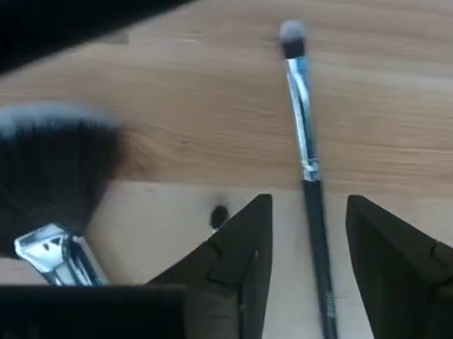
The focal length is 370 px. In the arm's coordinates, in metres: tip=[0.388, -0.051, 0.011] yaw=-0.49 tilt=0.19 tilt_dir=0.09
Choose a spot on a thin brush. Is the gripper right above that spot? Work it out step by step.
Thin brush: at (304, 146)
Where the gripper would land: (298, 188)
Gap right in the image ~ 0.002 m
Gap up in the image ~ 0.016 m
Image right, in the arm's axes = (cos(yaw), sin(yaw)) = (cos(-0.49), sin(-0.49)) = (0.882, -0.471)
Image up, in the arm's axes = (-sin(yaw), cos(yaw)) = (0.471, 0.882)
Move = gap right * image right + gap up * image up = 0.002 * (0.882, -0.471) + 0.016 * (0.471, 0.882) = (0.009, 0.013) m
Target = tip + move = (0.388, -0.051) + (0.009, 0.013) = (0.397, -0.038) m
Distance to move = sqrt(0.009**2 + 0.013**2) = 0.016 m
Lined up (within 0.02 m)? 0.016 < 0.02, so yes
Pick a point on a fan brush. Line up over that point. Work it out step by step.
Fan brush: at (16, 187)
Where the gripper would land: (298, 188)
Gap right in the image ~ -0.092 m
Gap up in the image ~ 0.005 m
Image right, in the arm's axes = (cos(yaw), sin(yaw)) = (cos(-0.49), sin(-0.49)) = (0.882, -0.471)
Image up, in the arm's axes = (-sin(yaw), cos(yaw)) = (0.471, 0.882)
Move = gap right * image right + gap up * image up = -0.092 * (0.882, -0.471) + 0.005 * (0.471, 0.882) = (-0.079, 0.048) m
Target = tip + move = (0.388, -0.051) + (-0.079, 0.048) = (0.309, -0.003) m
Distance to move = sqrt((-0.079)**2 + 0.048**2) = 0.092 m
Lined up before moving (within 0.02 m)? 0.092 >= 0.02, so no
